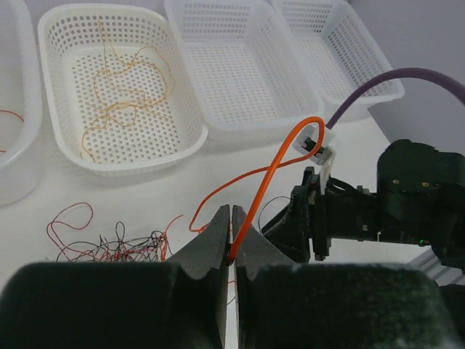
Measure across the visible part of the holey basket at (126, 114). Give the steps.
Physical span: about 23.4 cm
Opposite edges: (48, 99), (187, 73)
Span in pixels = sqrt((187 - 48)^2 + (99 - 73)^2) = 141 px
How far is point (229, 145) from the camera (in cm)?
60.1
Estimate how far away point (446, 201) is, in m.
0.245
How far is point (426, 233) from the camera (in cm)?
28.3
